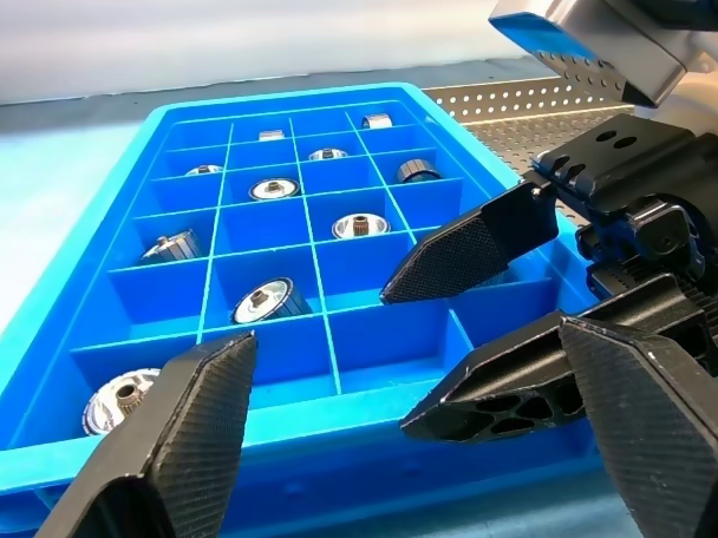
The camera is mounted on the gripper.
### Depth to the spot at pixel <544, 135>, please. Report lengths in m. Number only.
0.503

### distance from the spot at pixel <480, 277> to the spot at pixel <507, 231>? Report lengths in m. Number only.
0.023

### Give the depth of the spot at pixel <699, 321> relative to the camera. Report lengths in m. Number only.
0.114

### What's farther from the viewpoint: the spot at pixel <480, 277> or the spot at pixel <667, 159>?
spot at pixel <480, 277>

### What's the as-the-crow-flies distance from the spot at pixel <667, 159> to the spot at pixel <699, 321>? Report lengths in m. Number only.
0.045

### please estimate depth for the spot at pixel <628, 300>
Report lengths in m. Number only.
0.123

